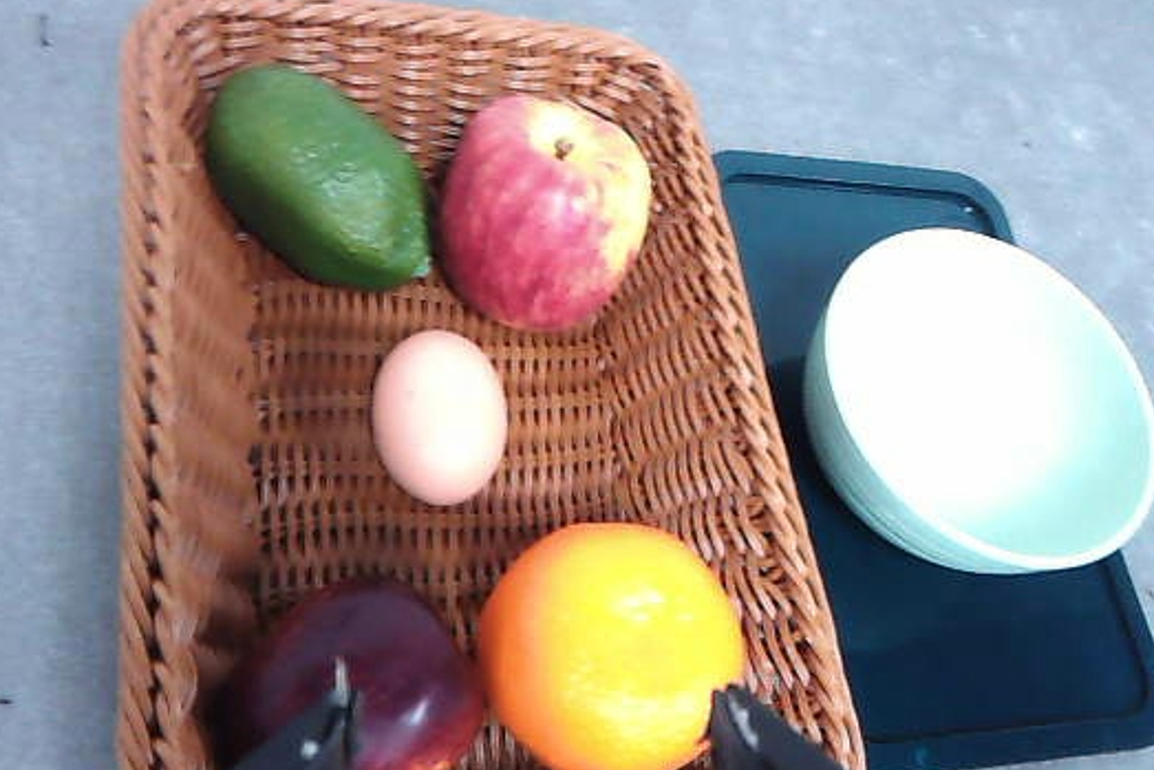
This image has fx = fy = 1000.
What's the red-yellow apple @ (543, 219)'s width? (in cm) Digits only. 6.7
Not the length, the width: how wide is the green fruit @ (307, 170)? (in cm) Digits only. 5.4
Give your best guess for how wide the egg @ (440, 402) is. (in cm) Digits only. 4.3
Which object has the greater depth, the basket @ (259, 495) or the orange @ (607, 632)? basket
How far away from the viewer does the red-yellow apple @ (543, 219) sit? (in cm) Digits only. 31.8
